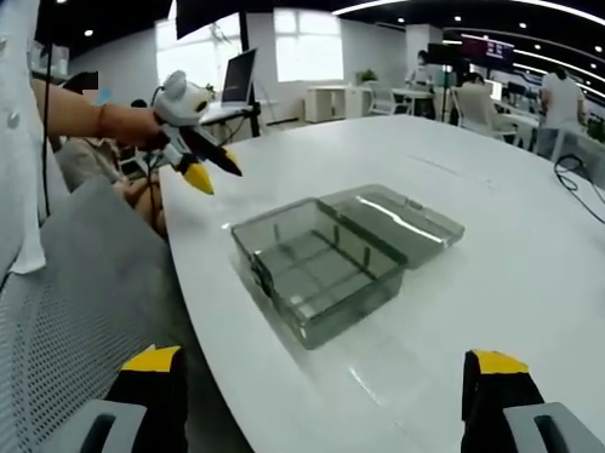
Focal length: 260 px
Q: Which is closer to where the photo was taken from, the spot at column 410, row 198 or the spot at column 524, row 137?
A: The nearer one is the spot at column 410, row 198.
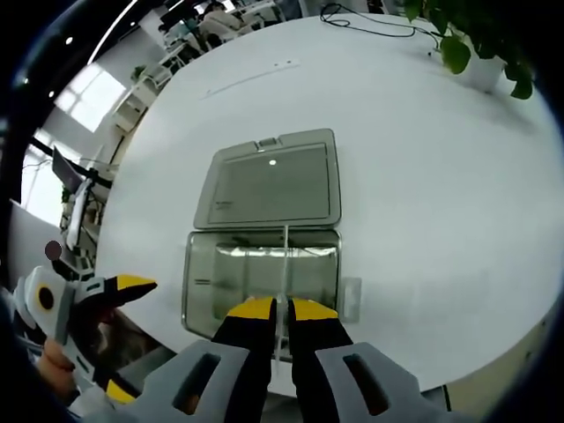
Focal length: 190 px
Q: Which is closer to where the photo was taken from, the spot at column 263, row 204 or the spot at column 369, row 88?
A: The nearer one is the spot at column 263, row 204.
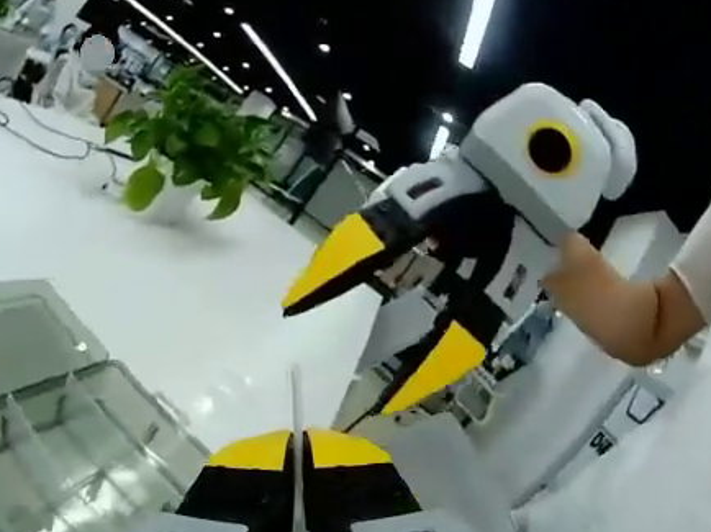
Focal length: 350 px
Q: Which is closer to where the photo was taken from, the spot at column 341, row 333 or the spot at column 525, row 229?
A: The nearer one is the spot at column 525, row 229.
